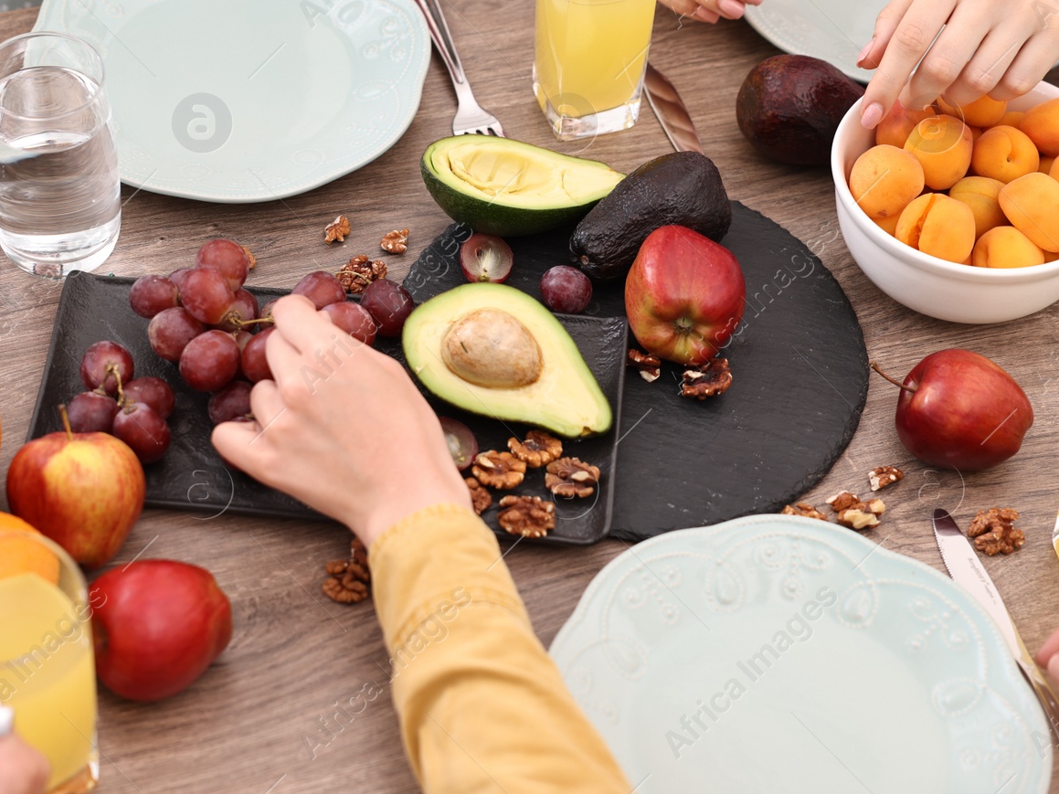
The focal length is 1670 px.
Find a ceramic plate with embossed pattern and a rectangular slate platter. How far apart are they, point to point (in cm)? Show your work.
Ceramic plate with embossed pattern: at (246, 55), depth ≈ 95.7 cm
Rectangular slate platter: at (248, 496), depth ≈ 76.1 cm
Offset across the image ≈ 23.1 cm
Depth offset = 95.7 - 76.1 = 19.6 cm
Straight-line distance = √(offset across the image² + depth offset²) = √(23.1² + 19.6²) = 30.3 cm
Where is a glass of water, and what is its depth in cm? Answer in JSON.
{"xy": [49, 153], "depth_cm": 81.6}
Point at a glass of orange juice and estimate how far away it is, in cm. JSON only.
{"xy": [595, 2], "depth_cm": 89.5}
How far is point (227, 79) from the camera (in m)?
0.944
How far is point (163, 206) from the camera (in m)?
0.891
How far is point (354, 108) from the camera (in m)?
0.927
